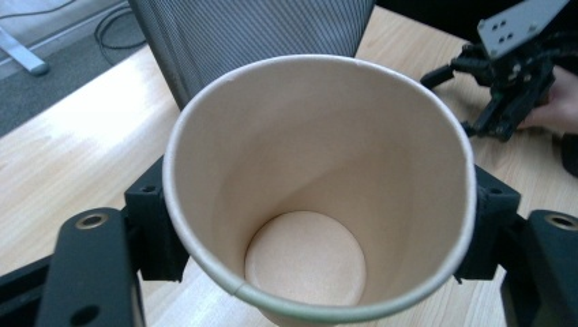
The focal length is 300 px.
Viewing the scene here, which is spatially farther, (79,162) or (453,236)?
(79,162)

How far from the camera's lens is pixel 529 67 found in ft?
0.948

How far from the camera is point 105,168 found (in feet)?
1.073

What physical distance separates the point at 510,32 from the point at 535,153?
0.168 meters

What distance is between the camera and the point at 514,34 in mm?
281

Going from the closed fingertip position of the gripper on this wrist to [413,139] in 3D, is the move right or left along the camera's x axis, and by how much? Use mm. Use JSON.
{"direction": "right", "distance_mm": 28}

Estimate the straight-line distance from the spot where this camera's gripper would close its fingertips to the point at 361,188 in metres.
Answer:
0.029

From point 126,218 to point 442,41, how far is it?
547 millimetres

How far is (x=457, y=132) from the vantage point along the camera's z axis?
0.076 m

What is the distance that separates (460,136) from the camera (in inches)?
2.97

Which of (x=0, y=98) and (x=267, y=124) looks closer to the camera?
(x=267, y=124)

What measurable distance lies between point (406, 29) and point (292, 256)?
0.487 meters

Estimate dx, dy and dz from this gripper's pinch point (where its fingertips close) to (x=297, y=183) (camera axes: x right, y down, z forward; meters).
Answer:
(-0.006, 0.008, 0.034)

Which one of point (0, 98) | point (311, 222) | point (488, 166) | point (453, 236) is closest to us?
point (453, 236)

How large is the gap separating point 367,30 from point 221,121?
47.3cm

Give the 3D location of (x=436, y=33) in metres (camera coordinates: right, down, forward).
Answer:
(0.249, -0.220, 0.494)

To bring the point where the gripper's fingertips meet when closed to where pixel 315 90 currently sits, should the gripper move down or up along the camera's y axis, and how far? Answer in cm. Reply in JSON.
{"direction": "up", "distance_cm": 2.6}

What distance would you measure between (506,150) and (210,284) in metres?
0.377

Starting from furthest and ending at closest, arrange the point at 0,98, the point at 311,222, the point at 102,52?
the point at 102,52 > the point at 0,98 > the point at 311,222

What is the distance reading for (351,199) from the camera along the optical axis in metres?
0.141

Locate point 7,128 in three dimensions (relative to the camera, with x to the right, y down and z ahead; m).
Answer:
(-1.068, -0.133, 1.114)

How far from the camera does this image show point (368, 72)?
9.1 centimetres

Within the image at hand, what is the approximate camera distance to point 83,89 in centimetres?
39.0

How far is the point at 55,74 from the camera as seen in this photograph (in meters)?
1.283

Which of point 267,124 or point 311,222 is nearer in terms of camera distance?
point 267,124

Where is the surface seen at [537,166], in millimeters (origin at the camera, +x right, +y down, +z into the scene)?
(300, 4, 354)

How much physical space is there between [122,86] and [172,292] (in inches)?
11.17
